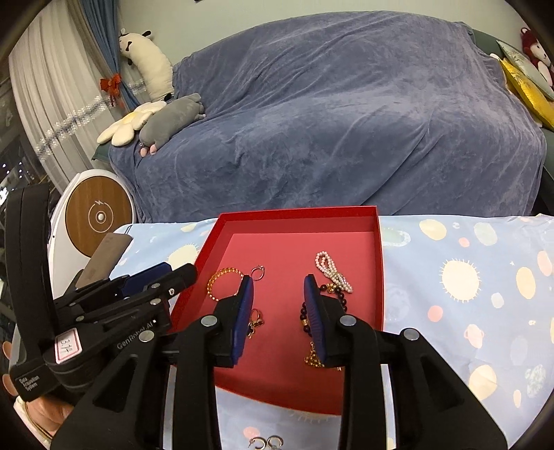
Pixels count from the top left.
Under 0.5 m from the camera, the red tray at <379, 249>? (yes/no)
Yes
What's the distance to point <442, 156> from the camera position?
521 mm
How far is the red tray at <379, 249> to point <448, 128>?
621 mm
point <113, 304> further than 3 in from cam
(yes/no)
Yes
